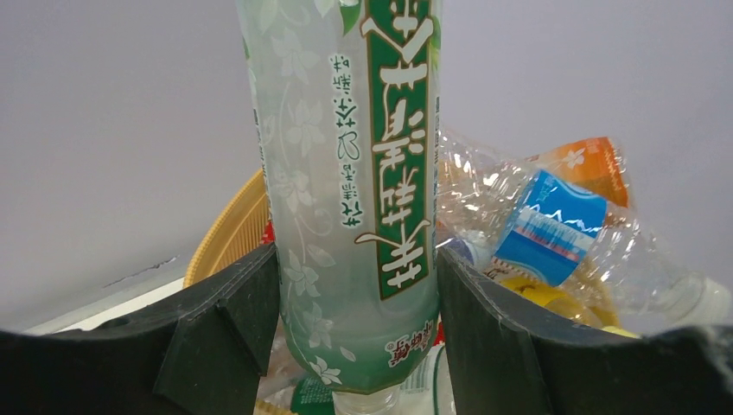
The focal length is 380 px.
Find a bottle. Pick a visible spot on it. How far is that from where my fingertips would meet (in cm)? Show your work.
Where the fingertips would meet: pixel (359, 253), depth ≈ 14.9 cm
Bottle: pixel (576, 241), depth ≈ 19.6 cm
Ahead = object depth - fingertip depth = 19.6 - 14.9 = 4.7 cm
Right of the fingertips ≈ 11.2 cm
Down from the fingertips ≈ -0.1 cm
Total distance = √(ahead² + right² + down²) = √(4.7² + 11.2² + (-0.1)²) = 12.1 cm
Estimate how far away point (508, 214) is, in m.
0.214
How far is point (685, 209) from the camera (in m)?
0.510
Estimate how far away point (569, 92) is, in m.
0.560
